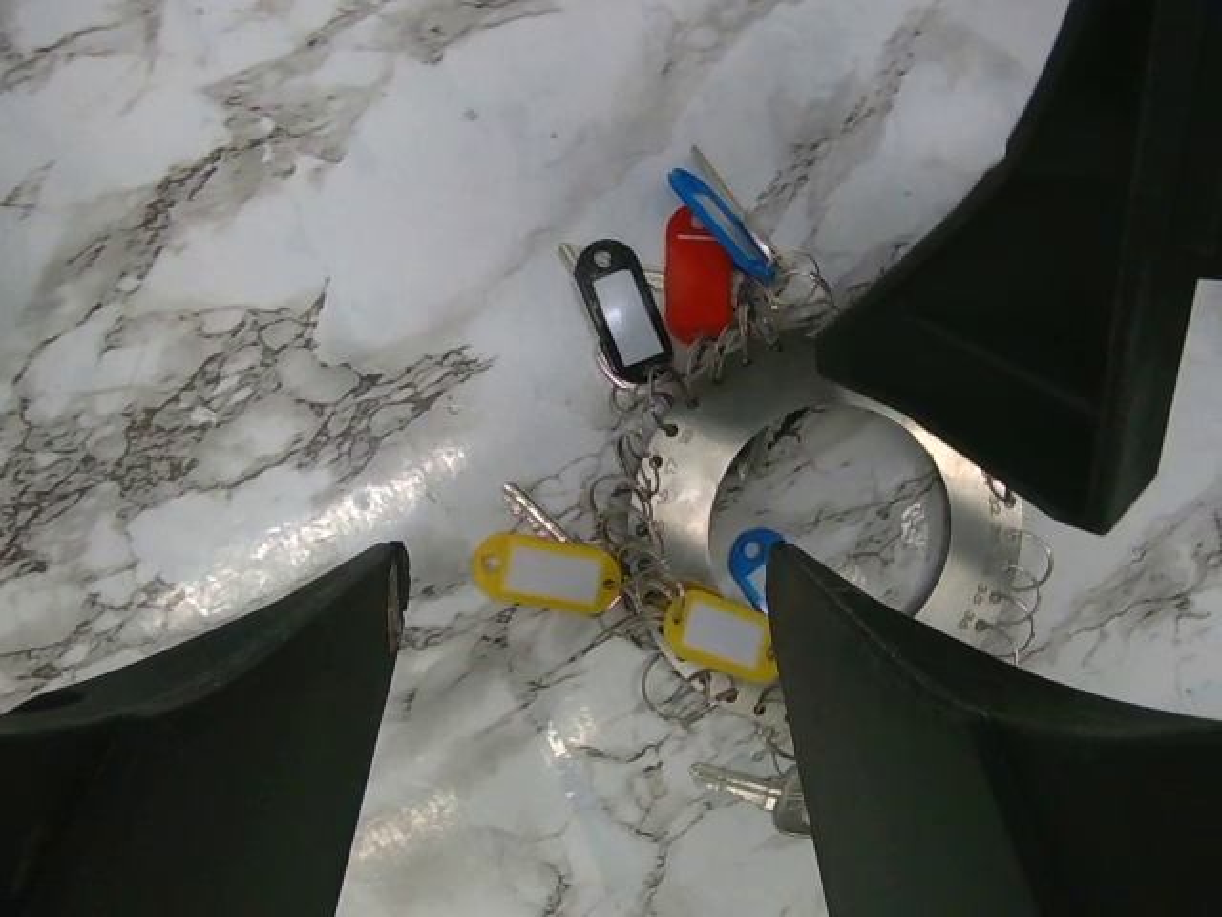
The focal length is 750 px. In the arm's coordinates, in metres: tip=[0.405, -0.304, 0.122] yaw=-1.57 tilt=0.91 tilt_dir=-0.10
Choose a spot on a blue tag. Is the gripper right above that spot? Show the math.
Blue tag: pixel (749, 554)
Going straight down, the gripper lands at: (559, 533)
Offset right in the image ≈ 0.065 m
Offset up in the image ≈ -0.007 m
Image right, in the arm's axes = (cos(yaw), sin(yaw)) = (cos(-1.57), sin(-1.57)) = (0.001, -1.000)
Image up, in the arm's axes = (-sin(yaw), cos(yaw)) = (1.000, 0.001)
Move = offset right * image right + offset up * image up = 0.065 * (0.001, -1.000) + (-0.007) * (1.000, 0.001) = (-0.007, -0.065) m
Target = tip + move = (0.405, -0.304) + (-0.007, -0.065) = (0.398, -0.369) m
Distance to move = sqrt((-0.007)^2 + (-0.065)^2) = 0.065 m
Lined up (within 0.02 m)? 0.065 >= 0.02, so no
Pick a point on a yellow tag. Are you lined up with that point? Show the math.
Yellow tag: pixel (520, 568)
Going straight down, the gripper lands at: (559, 533)
Offset right in the image ≈ -0.013 m
Offset up in the image ≈ -0.011 m
Image right, in the arm's axes = (cos(yaw), sin(yaw)) = (cos(-1.57), sin(-1.57)) = (0.001, -1.000)
Image up, in the arm's axes = (-sin(yaw), cos(yaw)) = (1.000, 0.001)
Move = offset right * image right + offset up * image up = -0.013 * (0.001, -1.000) + (-0.011) * (1.000, 0.001) = (-0.011, 0.013) m
Target = tip + move = (0.405, -0.304) + (-0.011, 0.013) = (0.394, -0.291) m
Distance to move = sqrt((-0.011)^2 + 0.013^2) = 0.017 m
Lined up (within 0.02 m)? 0.017 < 0.02, so yes
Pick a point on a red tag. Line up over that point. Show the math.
Red tag: pixel (697, 262)
Going straight down, the gripper lands at: (559, 533)
Offset right in the image ≈ 0.045 m
Offset up in the image ≈ 0.090 m
Image right, in the arm's axes = (cos(yaw), sin(yaw)) = (cos(-1.57), sin(-1.57)) = (0.001, -1.000)
Image up, in the arm's axes = (-sin(yaw), cos(yaw)) = (1.000, 0.001)
Move = offset right * image right + offset up * image up = 0.045 * (0.001, -1.000) + 0.090 * (1.000, 0.001) = (0.090, -0.045) m
Target = tip + move = (0.405, -0.304) + (0.090, -0.045) = (0.495, -0.349) m
Distance to move = sqrt(0.090^2 + (-0.045)^2) = 0.101 m
Lined up already (within 0.02 m)? 0.101 >= 0.02, so no
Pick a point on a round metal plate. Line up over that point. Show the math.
Round metal plate: pixel (760, 392)
Going straight down, the gripper lands at: (559, 533)
Offset right in the image ≈ 0.065 m
Offset up in the image ≈ 0.047 m
Image right, in the arm's axes = (cos(yaw), sin(yaw)) = (cos(-1.57), sin(-1.57)) = (0.001, -1.000)
Image up, in the arm's axes = (-sin(yaw), cos(yaw)) = (1.000, 0.001)
Move = offset right * image right + offset up * image up = 0.065 * (0.001, -1.000) + 0.047 * (1.000, 0.001) = (0.047, -0.065) m
Target = tip + move = (0.405, -0.304) + (0.047, -0.065) = (0.452, -0.369) m
Distance to move = sqrt(0.047^2 + (-0.065)^2) = 0.080 m
Lined up already (within 0.02 m)? 0.080 >= 0.02, so no
